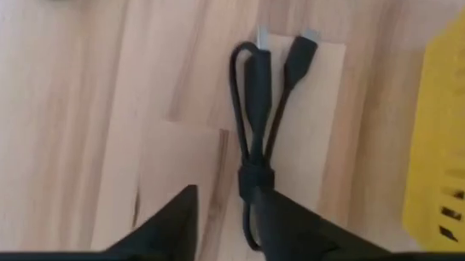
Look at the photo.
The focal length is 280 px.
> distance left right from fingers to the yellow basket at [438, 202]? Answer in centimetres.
Right: 8.0 centimetres.
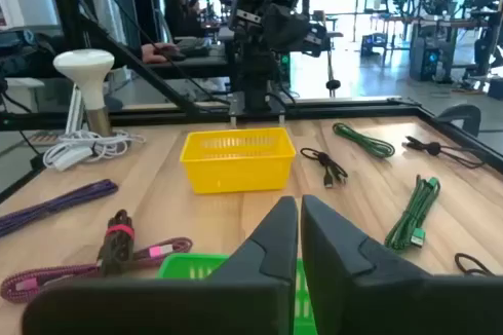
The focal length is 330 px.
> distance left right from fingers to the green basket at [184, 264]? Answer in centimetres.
Left: 7.5 centimetres.
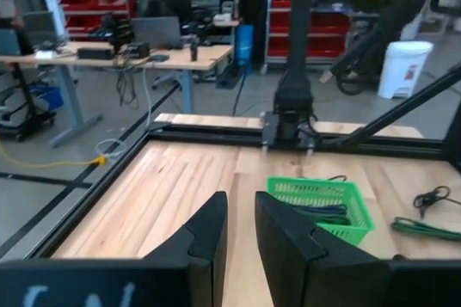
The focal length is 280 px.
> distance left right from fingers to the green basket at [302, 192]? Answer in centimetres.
Right: 14.0 centimetres.
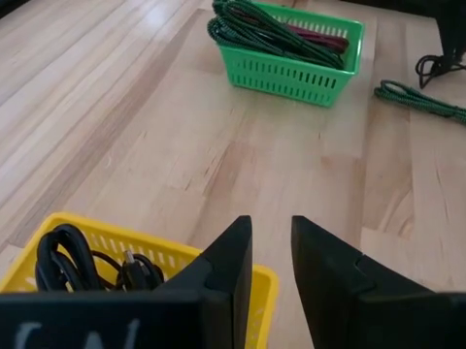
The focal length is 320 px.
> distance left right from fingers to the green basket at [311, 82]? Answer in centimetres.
Right: 6.0 centimetres.
